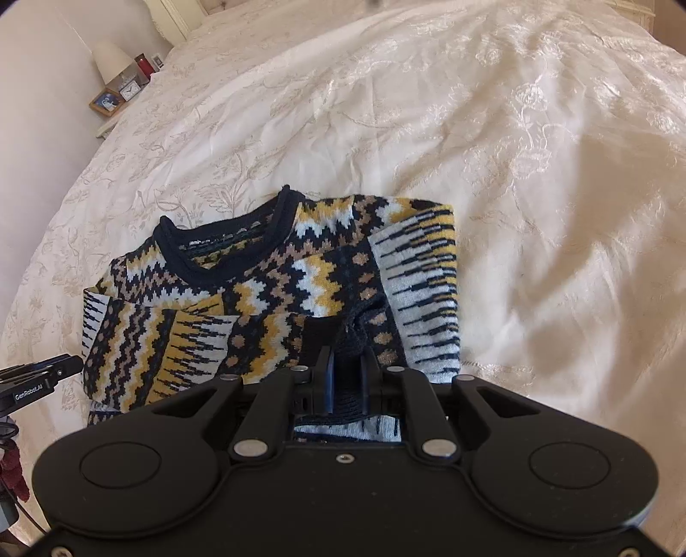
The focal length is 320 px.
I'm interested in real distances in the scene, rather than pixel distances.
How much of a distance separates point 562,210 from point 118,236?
0.608 metres

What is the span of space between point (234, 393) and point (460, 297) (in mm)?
182

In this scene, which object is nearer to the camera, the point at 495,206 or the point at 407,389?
the point at 407,389

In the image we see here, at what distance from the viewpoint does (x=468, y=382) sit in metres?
0.087

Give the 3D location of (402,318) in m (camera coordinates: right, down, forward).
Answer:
(0.040, 0.025, 0.225)

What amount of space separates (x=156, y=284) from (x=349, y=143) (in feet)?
0.906

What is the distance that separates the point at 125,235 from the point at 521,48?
0.702 meters

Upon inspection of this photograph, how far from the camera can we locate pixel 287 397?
0.262ft

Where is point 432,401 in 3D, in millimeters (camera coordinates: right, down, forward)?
(22, 31, 76)

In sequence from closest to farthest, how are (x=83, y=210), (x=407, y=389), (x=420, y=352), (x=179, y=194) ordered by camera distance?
(x=407, y=389), (x=420, y=352), (x=179, y=194), (x=83, y=210)

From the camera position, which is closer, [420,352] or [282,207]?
[420,352]

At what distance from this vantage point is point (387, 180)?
0.295m

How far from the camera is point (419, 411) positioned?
0.071 metres

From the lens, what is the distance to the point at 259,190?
0.352 metres

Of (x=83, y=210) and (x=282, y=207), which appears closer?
(x=282, y=207)

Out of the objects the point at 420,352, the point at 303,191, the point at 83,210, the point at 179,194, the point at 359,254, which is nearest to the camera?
the point at 420,352

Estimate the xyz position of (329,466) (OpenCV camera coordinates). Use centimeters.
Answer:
(-0.3, 3.4, 5.3)

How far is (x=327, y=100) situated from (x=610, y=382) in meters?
0.454

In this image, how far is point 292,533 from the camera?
3.6 cm

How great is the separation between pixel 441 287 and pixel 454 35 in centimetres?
48.9

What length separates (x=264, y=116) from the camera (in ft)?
1.425

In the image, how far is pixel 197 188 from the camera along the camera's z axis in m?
0.403

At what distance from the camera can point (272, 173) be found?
358 millimetres
